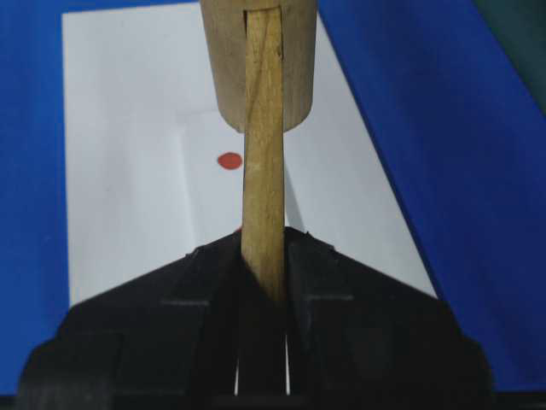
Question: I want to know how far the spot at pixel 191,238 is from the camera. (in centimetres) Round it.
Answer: 35cm

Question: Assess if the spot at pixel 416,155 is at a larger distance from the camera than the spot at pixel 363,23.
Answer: nope

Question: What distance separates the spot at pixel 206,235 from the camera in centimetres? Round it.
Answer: 35cm

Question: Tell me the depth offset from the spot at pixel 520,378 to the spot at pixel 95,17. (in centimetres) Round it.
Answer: 16cm

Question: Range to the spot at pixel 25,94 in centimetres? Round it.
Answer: 43cm

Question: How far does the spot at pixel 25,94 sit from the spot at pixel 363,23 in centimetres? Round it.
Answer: 29cm

